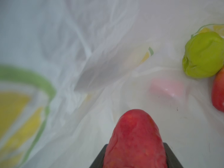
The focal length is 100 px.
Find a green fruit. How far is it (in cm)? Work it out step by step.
Location: (203, 55)
Edges: (194, 35), (221, 66)
Apparent span = sqrt((221 - 194)^2 + (66 - 35)^2) = 41 px
Actual span: about 6.0 cm
Distance from the camera = focal length * actual span / apparent span = 100 * 6.0 / 41 = 14.6 cm
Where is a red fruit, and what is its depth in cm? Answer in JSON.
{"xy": [134, 131], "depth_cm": 7.7}
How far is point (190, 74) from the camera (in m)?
0.18
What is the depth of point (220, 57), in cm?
14.3
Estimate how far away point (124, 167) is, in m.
0.07
